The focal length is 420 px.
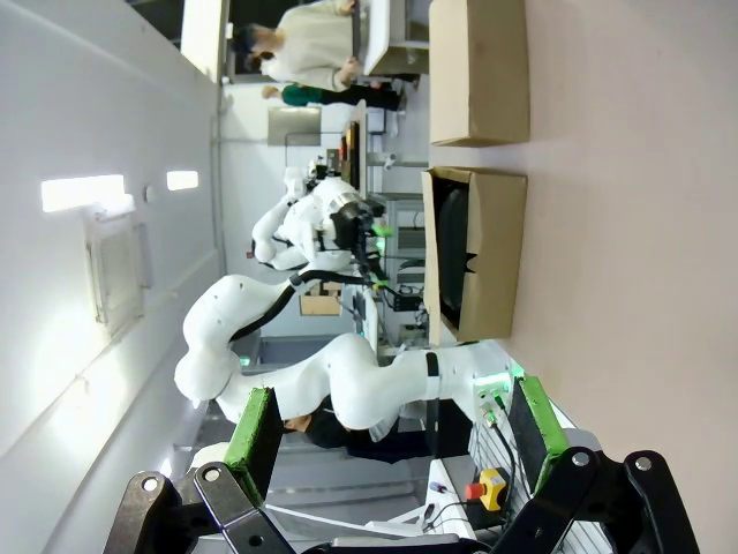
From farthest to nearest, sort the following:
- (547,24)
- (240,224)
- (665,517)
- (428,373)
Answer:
1. (240,224)
2. (428,373)
3. (547,24)
4. (665,517)

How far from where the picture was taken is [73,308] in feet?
6.787

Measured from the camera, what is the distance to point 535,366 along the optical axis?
531 mm

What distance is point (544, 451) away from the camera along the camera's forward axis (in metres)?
0.095

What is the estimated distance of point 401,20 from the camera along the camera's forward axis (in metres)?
1.443

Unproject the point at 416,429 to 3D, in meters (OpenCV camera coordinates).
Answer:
(0.365, 1.122, 3.114)

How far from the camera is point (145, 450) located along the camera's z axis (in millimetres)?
2797

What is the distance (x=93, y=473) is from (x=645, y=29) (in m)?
3.015

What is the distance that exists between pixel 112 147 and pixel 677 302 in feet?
10.726

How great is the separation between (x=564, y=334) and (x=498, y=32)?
396 mm

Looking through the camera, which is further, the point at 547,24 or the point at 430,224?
the point at 430,224

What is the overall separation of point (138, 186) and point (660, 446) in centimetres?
359.5

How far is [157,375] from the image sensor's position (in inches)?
126.79

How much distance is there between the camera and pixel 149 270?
3160 millimetres

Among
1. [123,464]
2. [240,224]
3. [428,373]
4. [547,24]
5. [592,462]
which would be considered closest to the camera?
[592,462]

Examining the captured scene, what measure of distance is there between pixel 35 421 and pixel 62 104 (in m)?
1.806

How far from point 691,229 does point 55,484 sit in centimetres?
264.7

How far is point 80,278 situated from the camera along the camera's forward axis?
7.097 ft

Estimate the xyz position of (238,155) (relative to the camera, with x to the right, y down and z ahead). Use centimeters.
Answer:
(-176.2, -173.8, 524.2)

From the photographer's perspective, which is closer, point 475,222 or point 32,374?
point 475,222

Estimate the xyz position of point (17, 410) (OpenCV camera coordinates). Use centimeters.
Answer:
(-171.7, 60.9, 145.6)

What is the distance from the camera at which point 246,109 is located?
5.138 meters

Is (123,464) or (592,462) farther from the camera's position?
(123,464)
